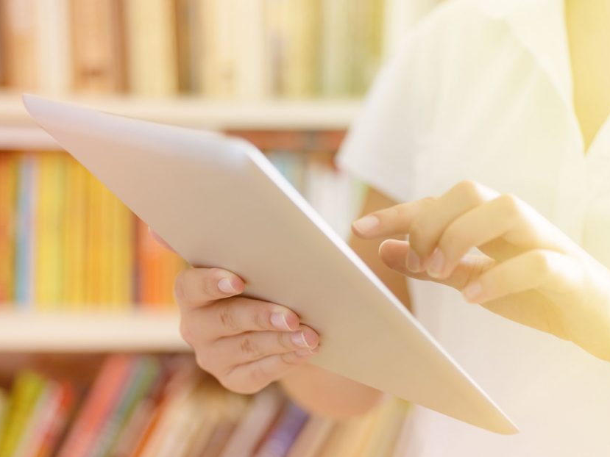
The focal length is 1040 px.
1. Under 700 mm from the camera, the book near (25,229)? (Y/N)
N
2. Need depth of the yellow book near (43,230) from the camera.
1375 mm
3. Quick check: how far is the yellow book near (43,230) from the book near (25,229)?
24 mm
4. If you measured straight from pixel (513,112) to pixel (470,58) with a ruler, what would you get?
79 mm
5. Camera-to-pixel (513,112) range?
924 mm
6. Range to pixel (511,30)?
943 mm
